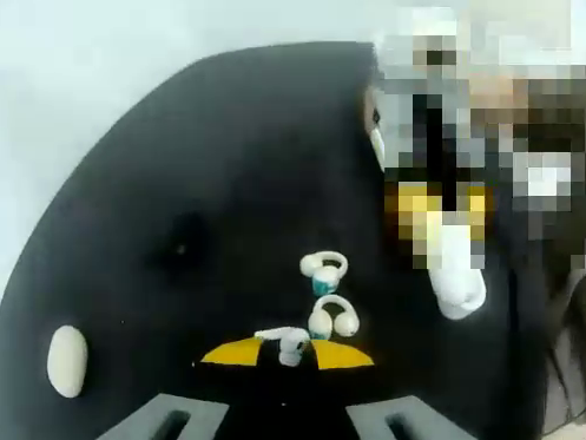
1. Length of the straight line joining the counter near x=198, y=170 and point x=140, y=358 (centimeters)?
18.3 cm
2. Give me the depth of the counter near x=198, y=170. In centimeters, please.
23.9 cm
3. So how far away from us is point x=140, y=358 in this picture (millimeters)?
130 mm
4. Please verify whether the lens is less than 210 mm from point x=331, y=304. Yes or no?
Yes
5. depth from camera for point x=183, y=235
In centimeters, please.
18.9 cm
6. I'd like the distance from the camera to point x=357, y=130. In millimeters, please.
242 mm
